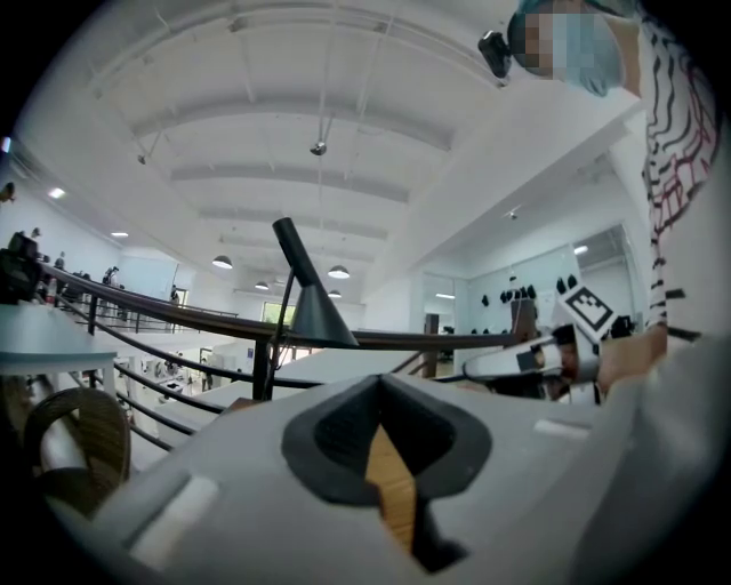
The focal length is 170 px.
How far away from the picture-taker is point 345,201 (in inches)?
148.36

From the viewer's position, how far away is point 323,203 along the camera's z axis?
3.854m

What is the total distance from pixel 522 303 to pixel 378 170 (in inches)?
127.72

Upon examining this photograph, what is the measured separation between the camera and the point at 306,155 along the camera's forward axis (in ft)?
8.702

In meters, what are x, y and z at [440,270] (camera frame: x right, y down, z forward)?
(1.774, -0.536, 4.197)

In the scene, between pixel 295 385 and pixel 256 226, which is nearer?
pixel 295 385

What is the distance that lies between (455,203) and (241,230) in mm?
5678

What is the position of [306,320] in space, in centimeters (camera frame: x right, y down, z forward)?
(-13.8, 6.3, 35.7)

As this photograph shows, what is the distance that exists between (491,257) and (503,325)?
1545 millimetres

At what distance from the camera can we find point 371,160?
8.936 feet

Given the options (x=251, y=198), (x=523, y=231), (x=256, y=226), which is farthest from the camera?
(x=256, y=226)

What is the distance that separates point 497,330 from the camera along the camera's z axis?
327.4cm

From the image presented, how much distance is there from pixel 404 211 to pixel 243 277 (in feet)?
20.033

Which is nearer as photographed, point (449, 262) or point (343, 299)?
point (449, 262)

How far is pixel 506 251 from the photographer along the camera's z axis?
309.3 cm

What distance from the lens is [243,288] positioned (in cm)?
563.9

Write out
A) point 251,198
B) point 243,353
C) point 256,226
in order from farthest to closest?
point 243,353 > point 256,226 > point 251,198

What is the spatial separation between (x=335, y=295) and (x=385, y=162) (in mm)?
4914

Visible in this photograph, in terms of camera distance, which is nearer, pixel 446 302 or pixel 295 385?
pixel 295 385

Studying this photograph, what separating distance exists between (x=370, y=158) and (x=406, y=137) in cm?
76.7

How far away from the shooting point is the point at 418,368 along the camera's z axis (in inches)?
99.53

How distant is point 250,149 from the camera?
2.270m

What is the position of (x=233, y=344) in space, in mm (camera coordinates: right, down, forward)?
(-5074, 1978, 5257)
